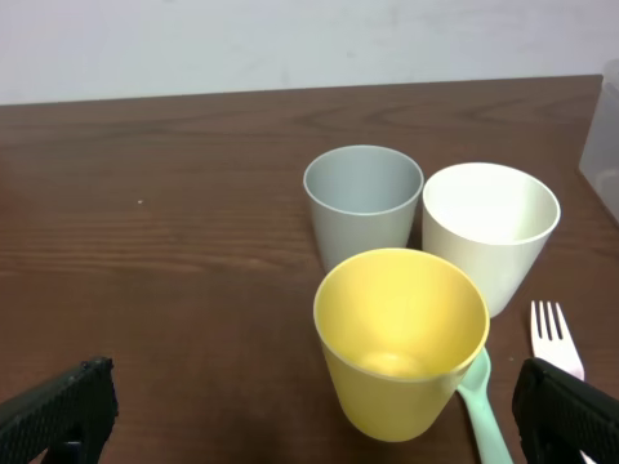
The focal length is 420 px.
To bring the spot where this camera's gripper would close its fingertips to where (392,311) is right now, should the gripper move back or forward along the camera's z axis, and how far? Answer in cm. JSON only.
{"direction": "forward", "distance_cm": 14.2}

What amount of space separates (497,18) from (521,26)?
1.35 inches

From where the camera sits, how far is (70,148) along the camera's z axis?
1.624 feet

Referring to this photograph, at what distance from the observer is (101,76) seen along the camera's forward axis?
22.81 inches

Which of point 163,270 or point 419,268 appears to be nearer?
point 419,268

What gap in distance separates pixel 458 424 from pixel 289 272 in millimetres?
155

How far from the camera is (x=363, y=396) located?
18.3cm

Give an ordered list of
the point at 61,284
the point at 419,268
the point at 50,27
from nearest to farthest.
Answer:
the point at 419,268
the point at 61,284
the point at 50,27

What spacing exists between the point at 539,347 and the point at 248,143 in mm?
351

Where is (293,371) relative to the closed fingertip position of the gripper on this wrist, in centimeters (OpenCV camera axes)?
(-0.9, 5.3, 16.3)

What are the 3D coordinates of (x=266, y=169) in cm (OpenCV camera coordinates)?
(-4.5, -6.5, 43.5)

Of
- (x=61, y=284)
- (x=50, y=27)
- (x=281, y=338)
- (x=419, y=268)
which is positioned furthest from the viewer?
(x=50, y=27)

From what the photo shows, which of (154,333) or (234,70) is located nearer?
(154,333)

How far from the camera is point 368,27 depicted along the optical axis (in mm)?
531

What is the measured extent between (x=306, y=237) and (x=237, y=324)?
0.098 metres

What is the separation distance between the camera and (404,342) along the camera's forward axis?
250 millimetres

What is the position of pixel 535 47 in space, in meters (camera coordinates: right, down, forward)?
(0.294, -0.240, 0.539)

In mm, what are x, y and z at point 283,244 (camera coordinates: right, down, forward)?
(-22, 10, 347)

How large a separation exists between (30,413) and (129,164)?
1.405 ft

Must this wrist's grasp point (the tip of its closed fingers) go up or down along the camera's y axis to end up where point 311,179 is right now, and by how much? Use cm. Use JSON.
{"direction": "up", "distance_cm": 6.9}

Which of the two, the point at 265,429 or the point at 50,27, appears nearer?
the point at 265,429

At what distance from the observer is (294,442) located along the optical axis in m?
0.226

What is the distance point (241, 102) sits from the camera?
0.565 meters

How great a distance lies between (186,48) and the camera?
1.811ft

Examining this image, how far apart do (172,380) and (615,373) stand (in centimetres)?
26.7

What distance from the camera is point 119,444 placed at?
0.757 feet

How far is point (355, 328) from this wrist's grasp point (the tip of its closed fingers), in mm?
147
